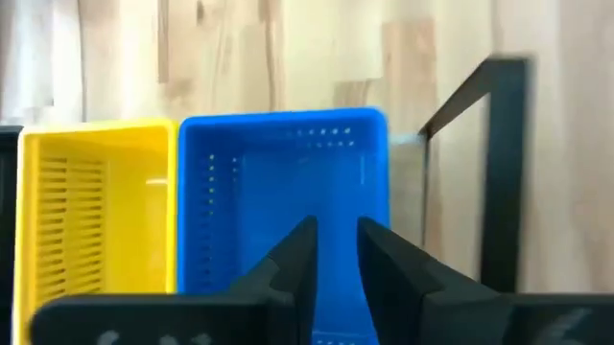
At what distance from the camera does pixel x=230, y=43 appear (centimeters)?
32.4 centimeters.

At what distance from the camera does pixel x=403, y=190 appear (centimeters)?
28.9 centimeters.

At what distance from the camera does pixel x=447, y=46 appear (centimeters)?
28.8 centimeters.

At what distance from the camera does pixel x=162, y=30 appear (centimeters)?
33.7 centimeters.

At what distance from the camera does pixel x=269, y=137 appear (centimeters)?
23.0 centimeters.

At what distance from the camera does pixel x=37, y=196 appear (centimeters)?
22.2 centimeters.

